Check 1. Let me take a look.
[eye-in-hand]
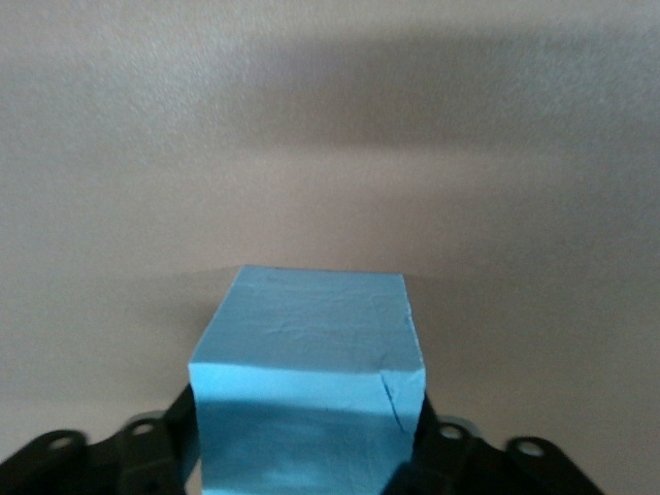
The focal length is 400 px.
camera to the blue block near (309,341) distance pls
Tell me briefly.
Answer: Estimated at 11 cm.
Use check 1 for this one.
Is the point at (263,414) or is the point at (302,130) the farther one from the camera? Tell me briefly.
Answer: The point at (302,130) is the farther one.
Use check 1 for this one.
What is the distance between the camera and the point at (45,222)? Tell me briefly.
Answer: The camera is 15 cm from the point at (45,222).
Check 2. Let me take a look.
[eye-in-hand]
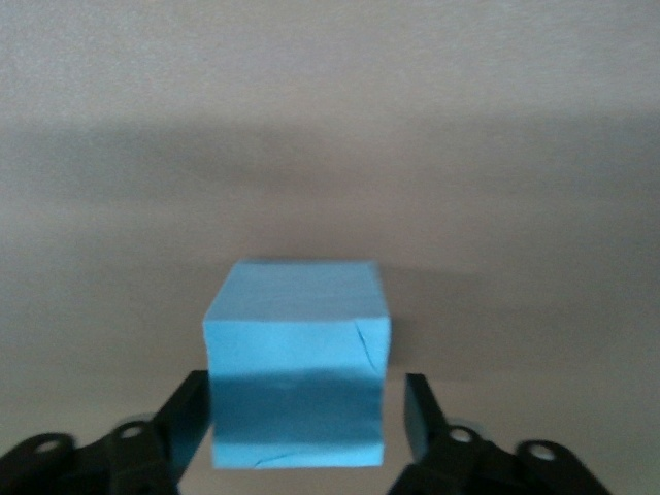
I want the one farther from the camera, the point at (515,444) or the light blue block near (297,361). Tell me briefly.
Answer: The point at (515,444), I'd say.
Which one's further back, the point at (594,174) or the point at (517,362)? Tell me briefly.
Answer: The point at (517,362) is more distant.
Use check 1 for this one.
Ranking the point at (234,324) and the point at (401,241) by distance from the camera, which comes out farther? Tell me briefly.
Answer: The more distant is the point at (401,241).
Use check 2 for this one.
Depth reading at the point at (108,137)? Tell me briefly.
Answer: Estimated at 16 cm.
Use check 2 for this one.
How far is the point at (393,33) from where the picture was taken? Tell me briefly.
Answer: That's 14 cm.
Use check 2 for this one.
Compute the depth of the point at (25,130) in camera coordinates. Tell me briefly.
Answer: That's 16 cm.
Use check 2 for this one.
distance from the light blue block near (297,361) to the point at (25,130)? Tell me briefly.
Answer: I'd say 14 cm.
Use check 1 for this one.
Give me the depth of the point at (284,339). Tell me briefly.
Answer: Estimated at 11 cm.
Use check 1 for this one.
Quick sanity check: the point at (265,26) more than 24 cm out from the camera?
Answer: no
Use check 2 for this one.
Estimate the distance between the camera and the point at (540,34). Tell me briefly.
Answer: I'd say 14 cm.
